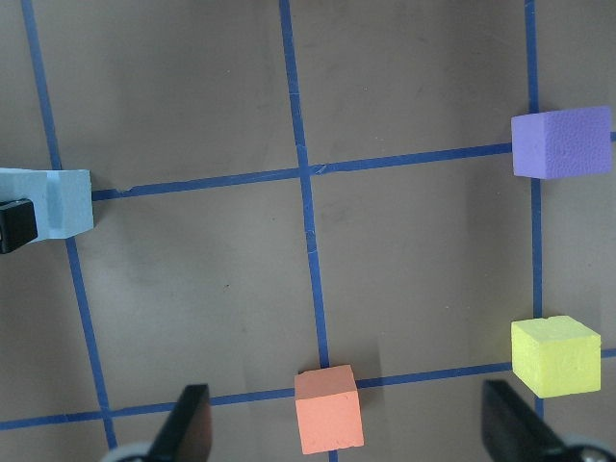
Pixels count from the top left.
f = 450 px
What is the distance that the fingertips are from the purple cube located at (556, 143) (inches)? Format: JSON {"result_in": 13.4}
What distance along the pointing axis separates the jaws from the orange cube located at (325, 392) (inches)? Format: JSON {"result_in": 10.5}
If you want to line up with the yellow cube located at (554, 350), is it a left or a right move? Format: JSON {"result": "right"}
